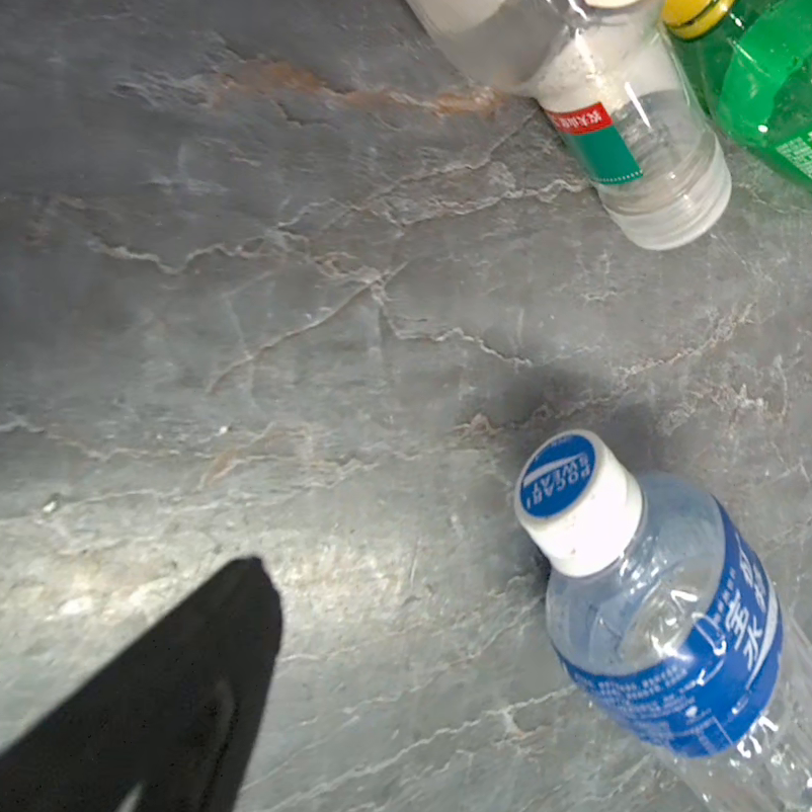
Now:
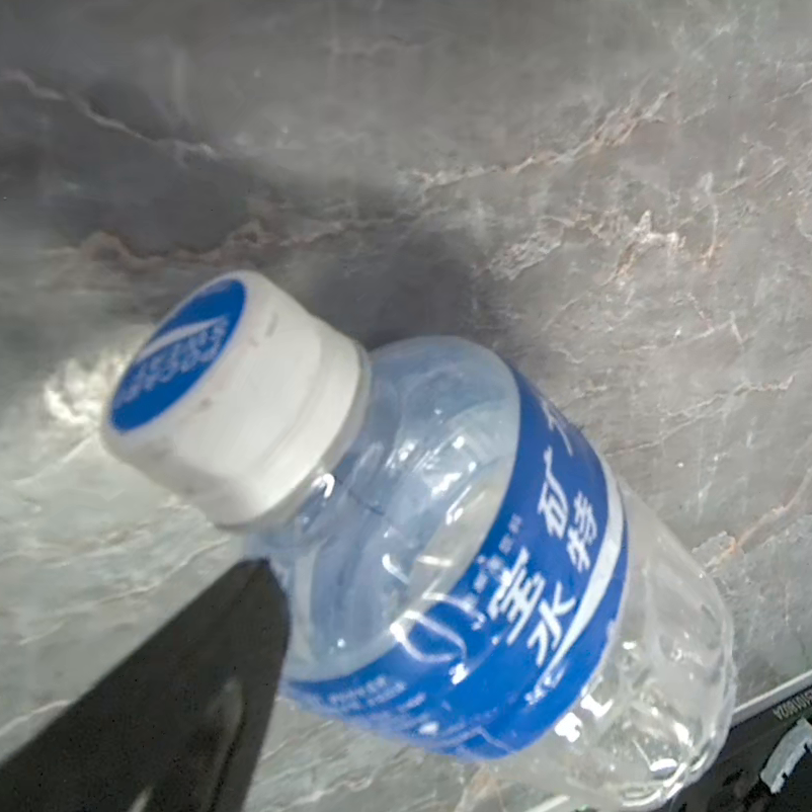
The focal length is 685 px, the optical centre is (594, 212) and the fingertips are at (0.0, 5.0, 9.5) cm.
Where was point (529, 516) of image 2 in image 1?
[737, 573]
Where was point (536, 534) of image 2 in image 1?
[741, 583]
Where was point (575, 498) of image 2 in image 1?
[752, 568]
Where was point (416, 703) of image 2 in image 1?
[689, 687]
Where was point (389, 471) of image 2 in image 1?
[656, 551]
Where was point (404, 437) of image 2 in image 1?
[663, 528]
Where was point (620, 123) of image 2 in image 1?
[726, 326]
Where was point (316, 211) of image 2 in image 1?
[573, 395]
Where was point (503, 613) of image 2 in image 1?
[732, 628]
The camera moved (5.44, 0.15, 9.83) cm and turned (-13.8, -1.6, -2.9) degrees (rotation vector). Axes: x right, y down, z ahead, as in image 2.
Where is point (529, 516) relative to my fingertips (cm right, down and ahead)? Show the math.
Same point in image 1: (737, 573)
Lens distortion: small
Corrected for the turn = (737, 573) rotated by (13.8, 1.6, 2.9) degrees = (730, 390)
Disparity in x = 730 − 529 = 201 px
Pixels from centre = 730 − 594 = 136 px
Depth = (focal length × move right − pixels from centre × move ahead) / disparity = (685 × 5.44 − 136 × 9.83) / 201 = (3726.4 − 1336.88) / 201 = 2389.52 / 201 = 11.9 cm
Right of the camera ≈ -1.1 cm
Down from the camera ≈ 5.0 cm
Offset = (right, down, depth) − fingertips = (-1.1, 5.0, 11.9) − (0.0, 5.0, 9.5) = (-1.1, 0.0, 2.4) cm
Would closing now pinch that exact spot? no
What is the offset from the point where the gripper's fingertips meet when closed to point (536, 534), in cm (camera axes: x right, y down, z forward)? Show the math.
Same point in image 1: (741, 583)
Lens distortion: small
Corrected for the turn = (741, 583) rotated by (13.8, 1.6, 2.9) degrees = (733, 399)
Disparity in x = 733 − 536 = 197 px
Pixels from centre = 733 − 594 = 139 px
Depth = (focal length × move right − pixels from centre × move ahead) / disparity = (685 × 5.44 − 139 × 9.83) / 197 = (3726.4 − 1366.37) / 197 = 2360.03 / 197 = 12.0 cm
Right of the camera ≈ -1.0 cm
Down from the camera ≈ 5.3 cm
Offset = (right, down, depth) − fingertips = (-1.0, 5.3, 12.0) − (0.0, 5.0, 9.5) = (-1.0, 0.3, 2.5) cm
Would closing now pinch that exact spot? no
